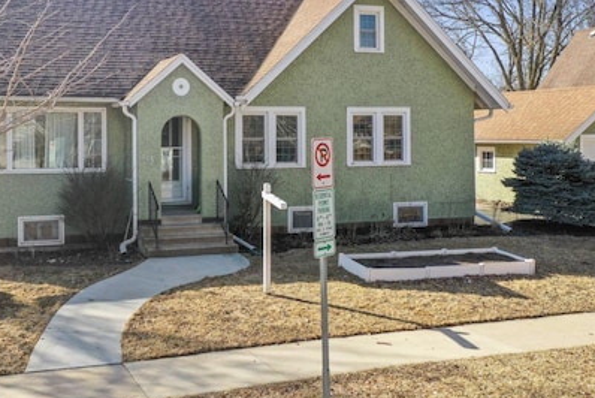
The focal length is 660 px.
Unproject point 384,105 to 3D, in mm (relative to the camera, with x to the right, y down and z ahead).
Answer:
(2073, -2246, 15905)

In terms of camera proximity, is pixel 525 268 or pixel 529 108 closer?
pixel 525 268

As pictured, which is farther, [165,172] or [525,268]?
[165,172]

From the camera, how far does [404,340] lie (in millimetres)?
8183

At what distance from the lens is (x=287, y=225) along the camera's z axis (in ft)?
49.8

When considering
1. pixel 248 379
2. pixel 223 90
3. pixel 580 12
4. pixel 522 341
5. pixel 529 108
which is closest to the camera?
pixel 248 379

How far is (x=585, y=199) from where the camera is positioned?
16756 millimetres

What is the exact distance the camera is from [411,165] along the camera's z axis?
16.3 meters

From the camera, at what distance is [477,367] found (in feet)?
23.7

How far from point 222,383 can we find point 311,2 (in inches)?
519

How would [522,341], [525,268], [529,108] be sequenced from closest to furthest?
1. [522,341]
2. [525,268]
3. [529,108]

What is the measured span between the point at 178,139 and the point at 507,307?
8443 mm

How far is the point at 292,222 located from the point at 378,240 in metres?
1.97

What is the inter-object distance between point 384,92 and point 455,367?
971 centimetres

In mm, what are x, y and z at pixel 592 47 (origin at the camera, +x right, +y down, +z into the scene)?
(13152, -6851, 30632)

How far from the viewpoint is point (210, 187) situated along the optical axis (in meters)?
13.8

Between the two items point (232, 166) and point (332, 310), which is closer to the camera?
point (332, 310)

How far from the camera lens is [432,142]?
1646 centimetres

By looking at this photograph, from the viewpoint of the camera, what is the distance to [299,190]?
1534 cm

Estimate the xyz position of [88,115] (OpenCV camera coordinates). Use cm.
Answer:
(-450, -178, 1372)

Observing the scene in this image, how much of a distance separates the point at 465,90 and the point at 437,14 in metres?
24.2

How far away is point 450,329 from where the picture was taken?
28.6 ft

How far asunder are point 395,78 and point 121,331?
33.4 feet
